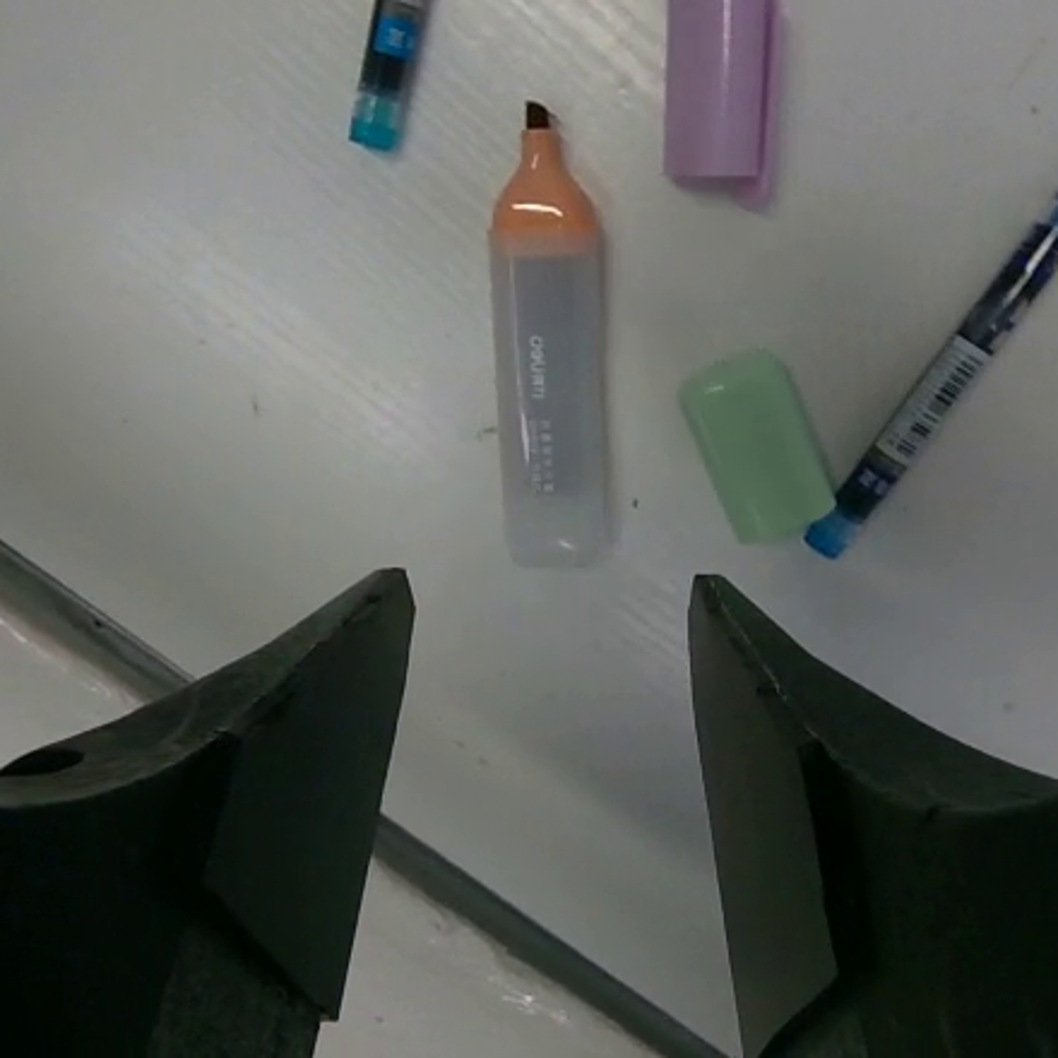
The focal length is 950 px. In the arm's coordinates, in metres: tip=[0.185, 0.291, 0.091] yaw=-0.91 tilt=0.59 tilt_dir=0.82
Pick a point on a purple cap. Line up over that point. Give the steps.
Purple cap: at (717, 68)
Spot straight below the gripper: (593, 464)
Error right in the image ≈ 0.026 m
Error up in the image ≈ 0.084 m
Image right, in the arm's axes = (cos(yaw), sin(yaw)) = (cos(-0.91), sin(-0.91)) = (0.614, -0.790)
Image up, in the arm's axes = (-sin(yaw), cos(yaw)) = (0.790, 0.614)
Move = error right · image right + error up · image up = 0.026 · (0.614, -0.790) + 0.084 · (0.790, 0.614) = (0.082, 0.031) m
Goal = tip + move = (0.185, 0.291) + (0.082, 0.031) = (0.267, 0.322) m
Distance to move = √(0.082² + 0.031²) = 0.088 m
Lined up before the move (within 0.02 m)? 0.088 ≥ 0.02, so no
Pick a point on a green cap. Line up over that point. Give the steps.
Green cap: at (758, 446)
Spot straight below the gripper: (593, 464)
Error right in the image ≈ 0.038 m
Error up in the image ≈ 0.008 m
Image right, in the arm's axes = (cos(yaw), sin(yaw)) = (cos(-0.91), sin(-0.91)) = (0.614, -0.790)
Image up, in the arm's axes = (-sin(yaw), cos(yaw)) = (0.790, 0.614)
Move = error right · image right + error up · image up = 0.038 · (0.614, -0.790) + 0.008 · (0.790, 0.614) = (0.030, -0.025) m
Goal = tip + move = (0.185, 0.291) + (0.030, -0.025) = (0.215, 0.266) m
Distance to move = √(0.030² + (-0.025)²) = 0.039 m
Lined up before the move (within 0.02 m)? 0.039 ≥ 0.02, so no
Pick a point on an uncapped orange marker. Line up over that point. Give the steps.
Uncapped orange marker: at (549, 371)
Spot straight below the gripper: (593, 464)
Error right in the image ≈ -0.010 m
Error up in the image ≈ 0.022 m
Image right, in the arm's axes = (cos(yaw), sin(yaw)) = (cos(-0.91), sin(-0.91)) = (0.614, -0.790)
Image up, in the arm's axes = (-sin(yaw), cos(yaw)) = (0.790, 0.614)
Move = error right · image right + error up · image up = -0.010 · (0.614, -0.790) + 0.022 · (0.790, 0.614) = (0.011, 0.021) m
Goal = tip + move = (0.185, 0.291) + (0.011, 0.021) = (0.196, 0.312) m
Distance to move = √(0.011² + 0.021²) = 0.024 m
Lined up before the move (within 0.02 m)? 0.024 ≥ 0.02, so no
